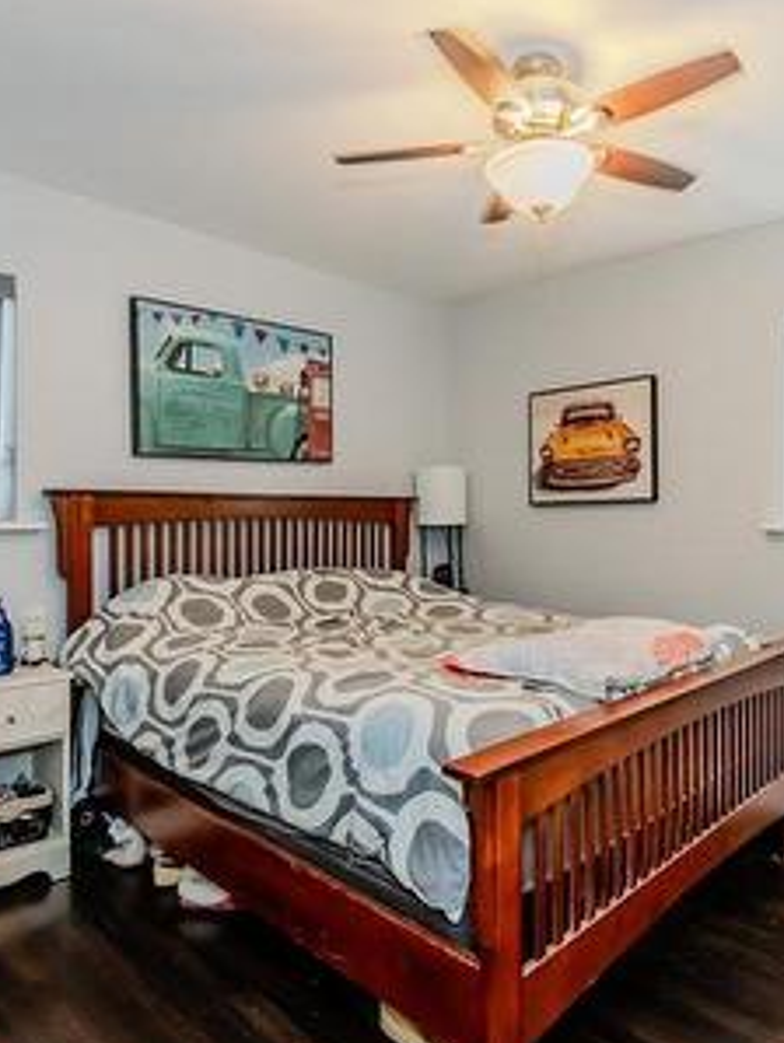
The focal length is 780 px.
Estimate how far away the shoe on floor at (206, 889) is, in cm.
225.4
